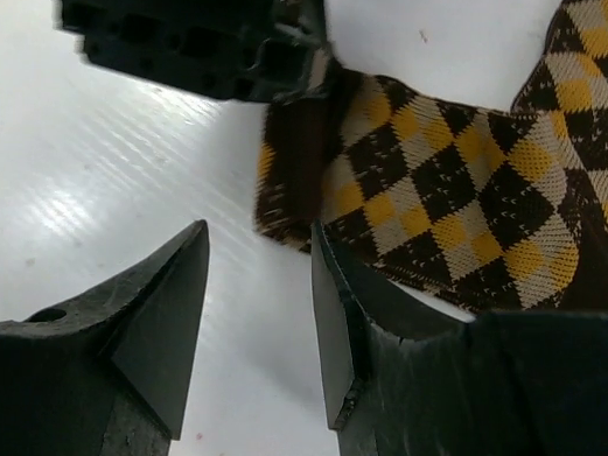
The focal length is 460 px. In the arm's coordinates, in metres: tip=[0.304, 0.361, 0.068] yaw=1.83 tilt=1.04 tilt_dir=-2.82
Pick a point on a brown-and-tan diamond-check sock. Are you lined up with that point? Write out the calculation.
Brown-and-tan diamond-check sock: pixel (483, 209)
Where the gripper would land, going straight down: (271, 239)
Offset right in the image ~ 0.085 m
Offset up in the image ~ 0.013 m
Image right, in the arm's axes = (cos(yaw), sin(yaw)) = (cos(1.83), sin(1.83)) = (-0.256, 0.967)
Image up, in the arm's axes = (-sin(yaw), cos(yaw)) = (-0.967, -0.256)
Move = offset right * image right + offset up * image up = 0.085 * (-0.256, 0.967) + 0.013 * (-0.967, -0.256) = (-0.034, 0.079) m
Target = tip + move = (0.304, 0.361) + (-0.034, 0.079) = (0.270, 0.440) m
Distance to move = sqrt((-0.034)**2 + 0.079**2) = 0.086 m
Lined up (within 0.02 m)? 0.086 >= 0.02, so no
